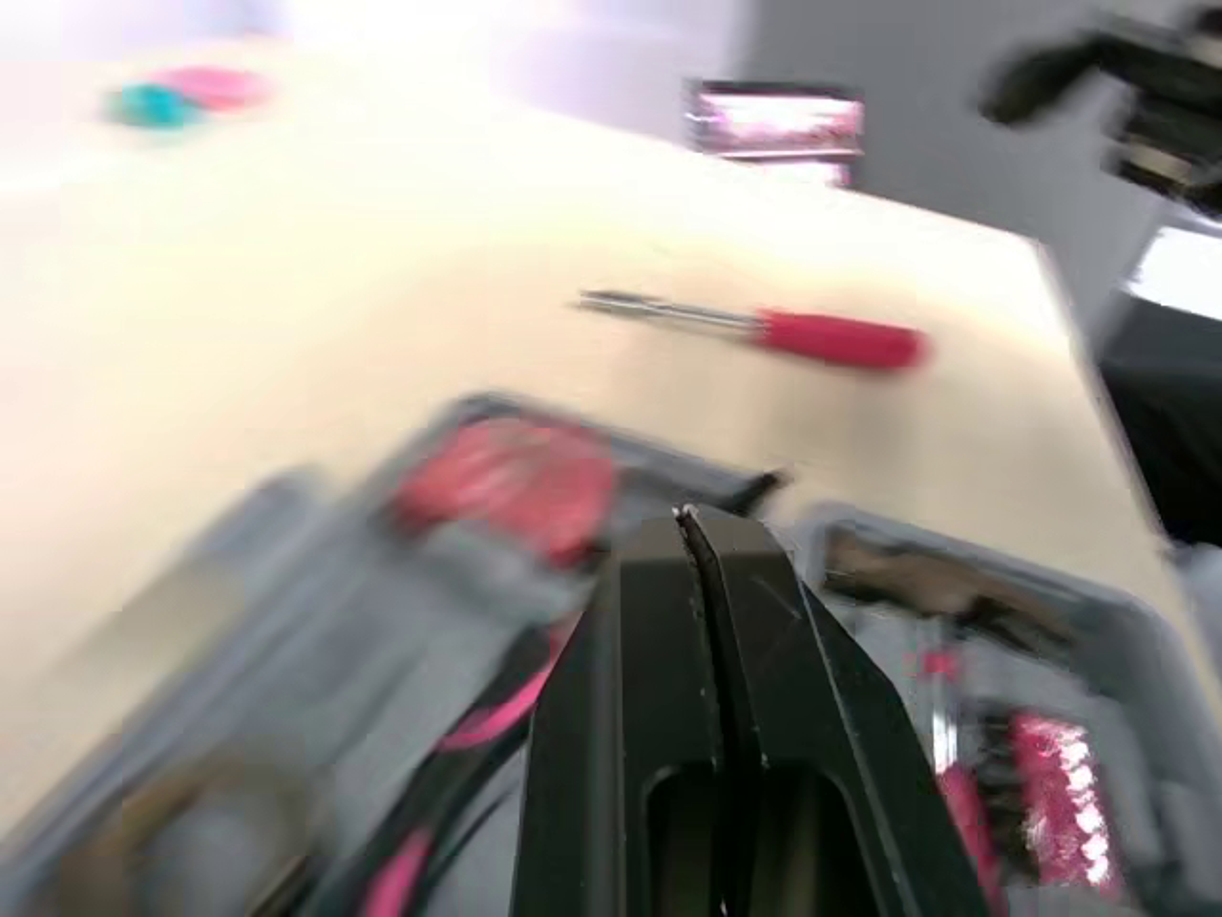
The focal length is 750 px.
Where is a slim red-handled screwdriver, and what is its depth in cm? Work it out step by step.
Pixel: (829, 339)
Edge pixels: (581, 299), (922, 353)
Span in pixels = √((922 − 581)² + (353 − 299)²) = 345 px
True span ≈ 17.1 cm
Depth = focal length × true span / span in pixels = 750 × 17.1 / 345 = 37.2 cm
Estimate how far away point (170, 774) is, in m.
0.14
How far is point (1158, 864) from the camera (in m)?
0.17
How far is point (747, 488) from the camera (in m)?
0.25
